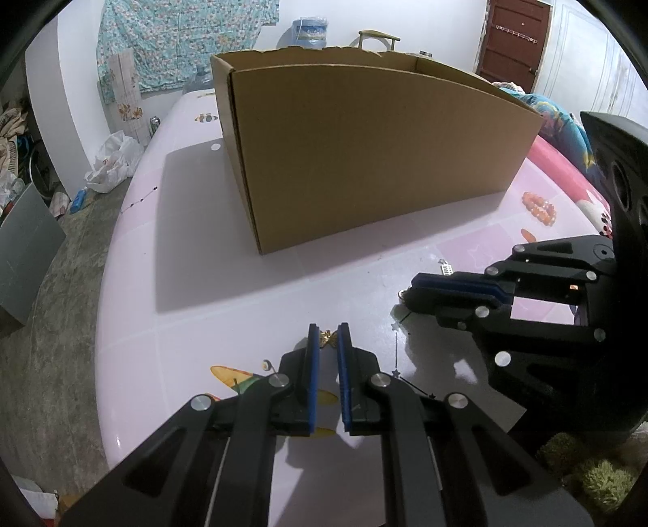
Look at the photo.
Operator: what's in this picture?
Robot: A black gripper with blue-edged fingers holds a small gold-coloured item over a pale pink surface with a cardboard box and scattered small trinkets, in a cluttered room.
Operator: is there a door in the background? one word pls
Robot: Yes
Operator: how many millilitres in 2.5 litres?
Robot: There are 2500 millilitres in 2.5 litres.
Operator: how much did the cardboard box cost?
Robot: The photo can't tell us what the box cost.
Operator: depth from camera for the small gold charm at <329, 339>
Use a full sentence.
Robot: The small gold charm at <329, 339> lies at roughly 0.128 m from the camera.
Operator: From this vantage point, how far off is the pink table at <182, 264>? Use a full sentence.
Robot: The pink table at <182, 264> has a depth from the camera of 0.148 m.
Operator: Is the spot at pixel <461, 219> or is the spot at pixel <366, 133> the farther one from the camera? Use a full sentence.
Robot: When the spot at pixel <461, 219> and the spot at pixel <366, 133> are compared by camera distance, the farther is the spot at pixel <461, 219>.
